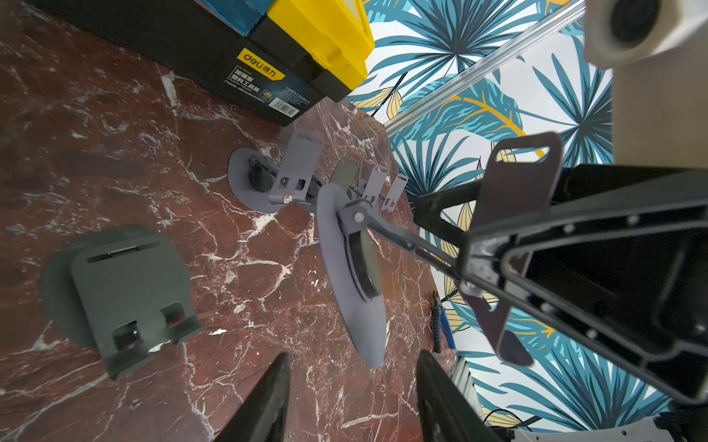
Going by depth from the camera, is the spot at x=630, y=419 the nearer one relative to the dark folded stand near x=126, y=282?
No

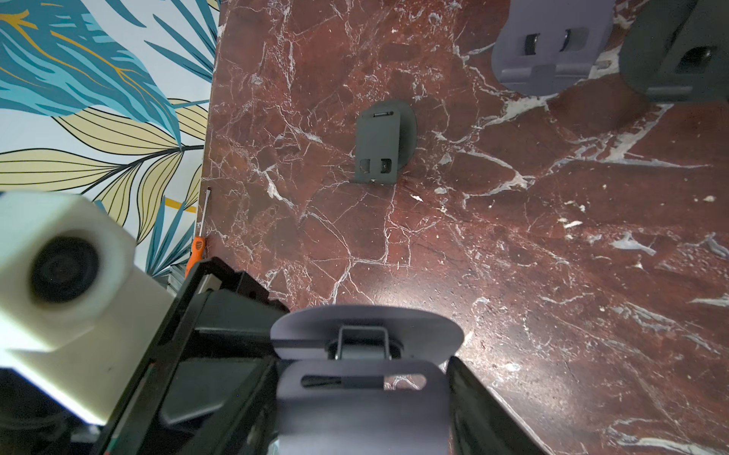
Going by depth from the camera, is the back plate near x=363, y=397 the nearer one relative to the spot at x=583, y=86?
Yes

